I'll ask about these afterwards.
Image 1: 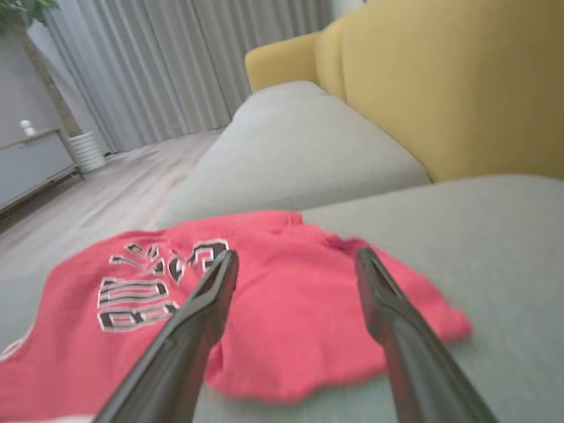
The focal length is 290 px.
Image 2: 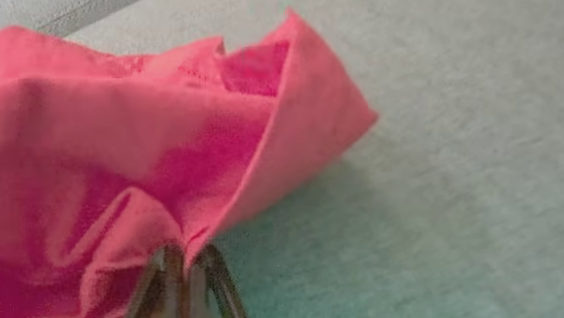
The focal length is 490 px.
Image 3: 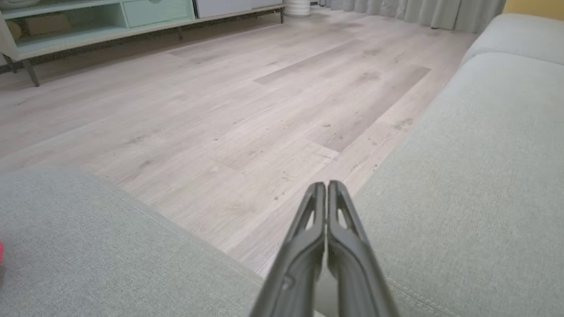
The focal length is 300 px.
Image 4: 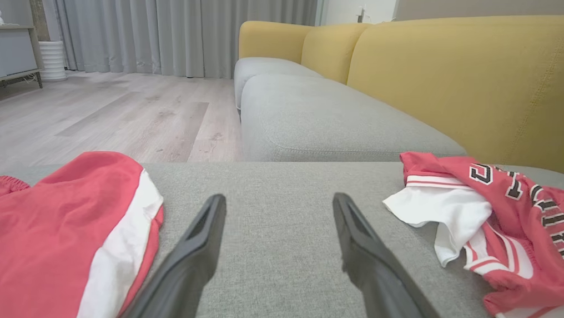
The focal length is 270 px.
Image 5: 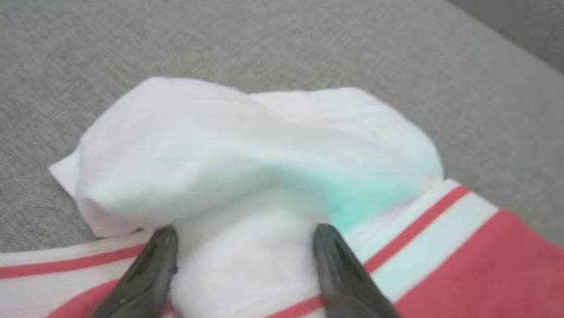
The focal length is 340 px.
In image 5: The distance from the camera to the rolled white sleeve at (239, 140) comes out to 0.094 meters.
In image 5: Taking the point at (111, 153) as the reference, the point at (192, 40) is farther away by 0.052 meters.
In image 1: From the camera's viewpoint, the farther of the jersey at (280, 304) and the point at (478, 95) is the point at (478, 95).
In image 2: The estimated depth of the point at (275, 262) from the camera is 0.129 meters.
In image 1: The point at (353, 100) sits 1.263 meters from the camera.
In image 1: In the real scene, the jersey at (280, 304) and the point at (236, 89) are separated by 3.544 meters, point to point.
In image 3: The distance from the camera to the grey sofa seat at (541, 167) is 0.407 meters.
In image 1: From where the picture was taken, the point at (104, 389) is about 0.177 meters away.
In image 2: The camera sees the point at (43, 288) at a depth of 0.122 meters.
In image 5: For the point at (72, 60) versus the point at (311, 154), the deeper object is the point at (72, 60).
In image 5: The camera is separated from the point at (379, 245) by 0.107 meters.
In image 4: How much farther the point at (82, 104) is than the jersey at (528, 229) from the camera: 1.691 meters.
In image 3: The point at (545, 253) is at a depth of 0.294 meters.
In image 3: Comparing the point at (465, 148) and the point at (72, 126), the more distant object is the point at (72, 126).
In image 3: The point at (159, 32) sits 2.323 meters from the camera.
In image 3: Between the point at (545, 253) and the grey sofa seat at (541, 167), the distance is 0.179 meters.
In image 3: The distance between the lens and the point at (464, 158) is 0.442 meters.
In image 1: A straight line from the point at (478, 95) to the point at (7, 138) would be 3.283 meters long.
